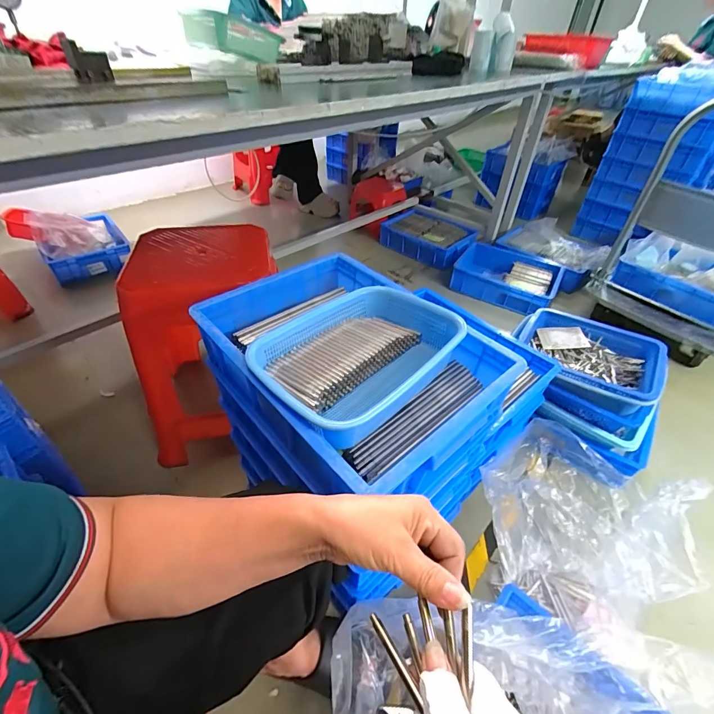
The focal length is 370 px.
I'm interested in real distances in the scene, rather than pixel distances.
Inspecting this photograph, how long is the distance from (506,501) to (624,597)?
269mm

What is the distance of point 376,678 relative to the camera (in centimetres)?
56.8

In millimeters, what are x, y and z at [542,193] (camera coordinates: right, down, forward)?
(1026, -902, 2024)

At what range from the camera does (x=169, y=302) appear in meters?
0.667

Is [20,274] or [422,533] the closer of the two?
[422,533]

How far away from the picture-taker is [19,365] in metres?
1.079

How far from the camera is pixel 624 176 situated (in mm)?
1755

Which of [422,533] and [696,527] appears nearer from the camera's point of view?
[422,533]

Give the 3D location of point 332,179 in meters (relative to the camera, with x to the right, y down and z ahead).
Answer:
(-0.168, -1.222, 2.523)

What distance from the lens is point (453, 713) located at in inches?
8.65

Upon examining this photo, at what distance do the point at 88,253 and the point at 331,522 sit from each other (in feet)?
5.081

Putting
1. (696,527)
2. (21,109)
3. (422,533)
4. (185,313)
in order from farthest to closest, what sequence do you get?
1. (696,527)
2. (185,313)
3. (21,109)
4. (422,533)

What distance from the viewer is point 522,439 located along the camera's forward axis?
0.888 metres

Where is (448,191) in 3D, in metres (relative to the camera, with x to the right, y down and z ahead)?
(0.539, -0.968, 2.149)

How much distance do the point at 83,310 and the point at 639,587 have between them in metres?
1.761

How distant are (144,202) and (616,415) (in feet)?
7.493

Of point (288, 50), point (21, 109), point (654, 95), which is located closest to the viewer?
point (21, 109)

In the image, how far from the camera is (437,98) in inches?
33.13

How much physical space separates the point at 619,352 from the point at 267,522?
3.215ft

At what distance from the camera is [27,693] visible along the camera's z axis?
0.192 meters

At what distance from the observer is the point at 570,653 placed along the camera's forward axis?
43.1 cm

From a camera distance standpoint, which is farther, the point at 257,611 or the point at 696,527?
the point at 696,527

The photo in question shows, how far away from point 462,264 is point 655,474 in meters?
0.973
